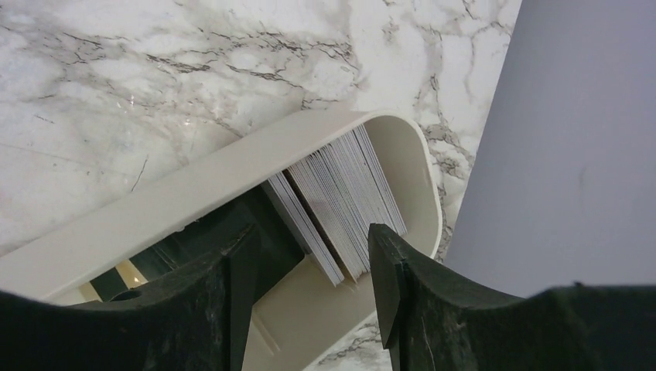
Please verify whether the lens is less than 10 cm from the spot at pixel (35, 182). no
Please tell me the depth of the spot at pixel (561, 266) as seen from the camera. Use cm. 28.5 cm
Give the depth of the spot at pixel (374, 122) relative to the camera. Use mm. 172 mm
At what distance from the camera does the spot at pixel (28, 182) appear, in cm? 15.2 cm
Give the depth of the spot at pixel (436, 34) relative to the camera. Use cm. 26.7 cm
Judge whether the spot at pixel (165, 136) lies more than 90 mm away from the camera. yes
